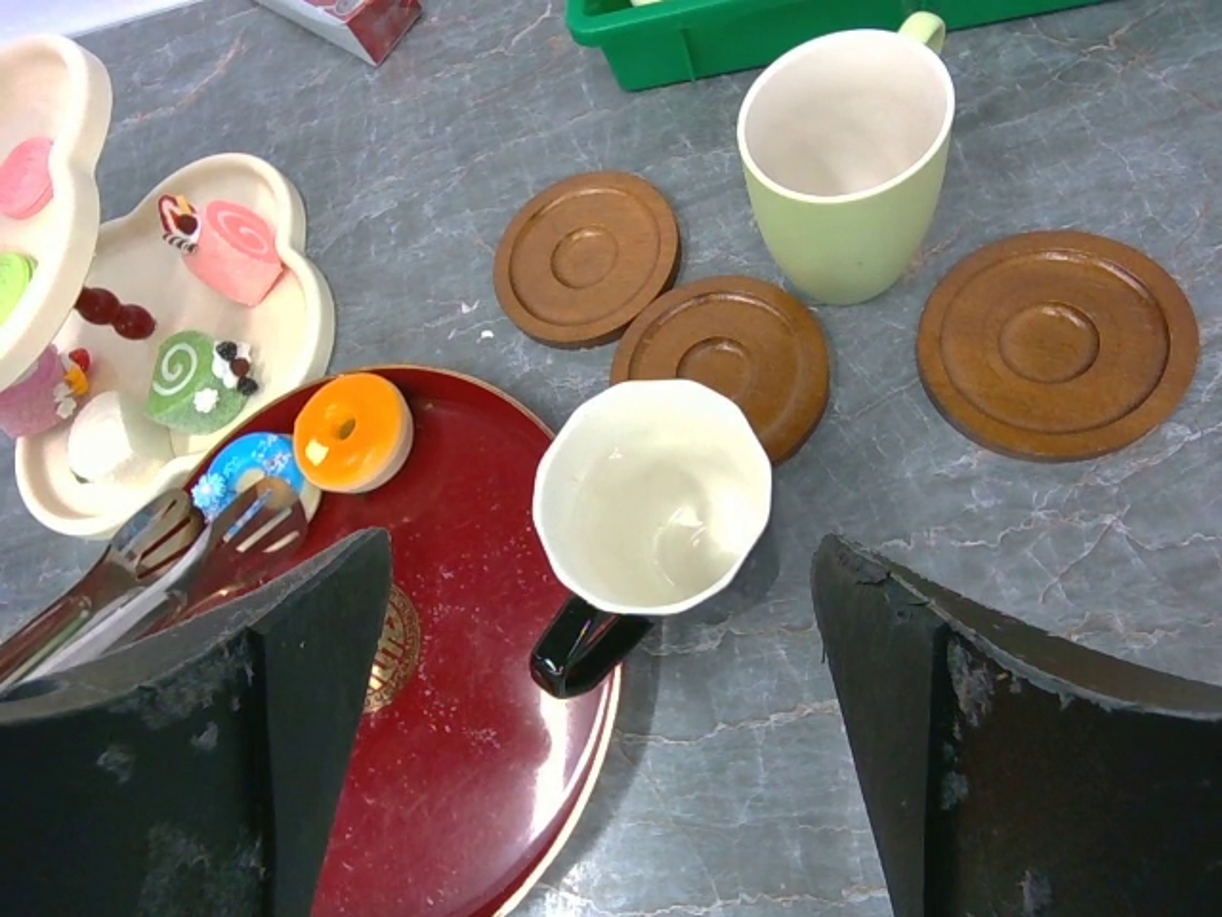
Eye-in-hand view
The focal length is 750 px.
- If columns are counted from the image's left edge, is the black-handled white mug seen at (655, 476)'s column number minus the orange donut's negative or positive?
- positive
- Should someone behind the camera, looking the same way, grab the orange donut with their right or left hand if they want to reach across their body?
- right
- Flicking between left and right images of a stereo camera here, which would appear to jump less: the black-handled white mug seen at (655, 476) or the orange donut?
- the orange donut
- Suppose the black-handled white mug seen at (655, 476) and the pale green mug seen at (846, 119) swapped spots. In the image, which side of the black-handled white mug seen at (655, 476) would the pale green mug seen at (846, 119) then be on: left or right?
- left
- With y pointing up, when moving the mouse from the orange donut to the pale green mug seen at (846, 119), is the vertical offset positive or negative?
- positive
